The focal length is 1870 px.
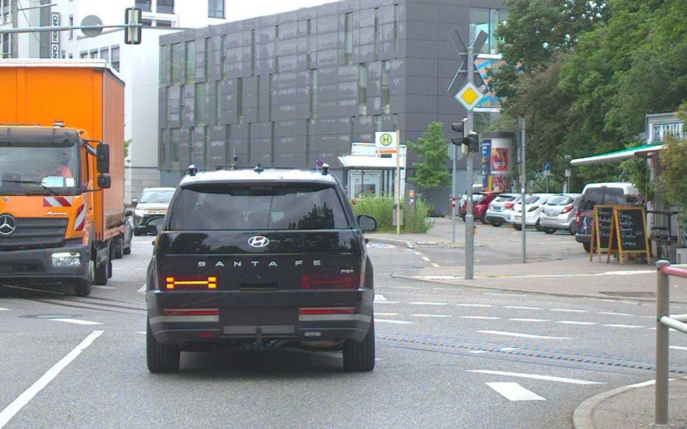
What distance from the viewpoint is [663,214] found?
132 feet

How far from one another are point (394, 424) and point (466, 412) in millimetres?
781

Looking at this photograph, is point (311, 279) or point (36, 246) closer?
point (311, 279)

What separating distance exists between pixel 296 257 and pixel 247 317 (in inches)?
23.2

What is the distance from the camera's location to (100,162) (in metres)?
29.1

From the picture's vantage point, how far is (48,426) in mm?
12073

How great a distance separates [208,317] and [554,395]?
8.80 ft

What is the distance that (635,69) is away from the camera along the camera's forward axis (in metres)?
67.9

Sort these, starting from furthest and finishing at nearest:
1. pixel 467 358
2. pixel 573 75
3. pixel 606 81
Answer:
pixel 573 75 > pixel 606 81 > pixel 467 358

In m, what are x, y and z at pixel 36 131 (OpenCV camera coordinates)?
(-4.58, -1.24, 27.78)

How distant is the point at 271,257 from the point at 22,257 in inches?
537

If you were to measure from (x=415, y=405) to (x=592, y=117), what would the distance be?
65688 mm

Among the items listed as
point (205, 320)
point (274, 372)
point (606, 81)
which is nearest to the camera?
point (205, 320)

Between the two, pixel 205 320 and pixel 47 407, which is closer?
pixel 47 407

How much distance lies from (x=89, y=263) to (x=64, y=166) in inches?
69.3

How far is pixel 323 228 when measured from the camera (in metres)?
14.4

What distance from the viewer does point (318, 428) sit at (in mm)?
11805

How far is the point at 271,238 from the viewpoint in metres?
14.2

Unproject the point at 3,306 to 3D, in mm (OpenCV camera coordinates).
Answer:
(-4582, 1235, 25111)

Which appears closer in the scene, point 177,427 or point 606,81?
point 177,427

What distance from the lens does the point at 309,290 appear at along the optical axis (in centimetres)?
1439

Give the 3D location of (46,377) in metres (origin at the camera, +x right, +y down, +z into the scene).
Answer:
(-2.47, 1.35, 15.50)

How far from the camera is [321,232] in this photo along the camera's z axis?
14.3 metres
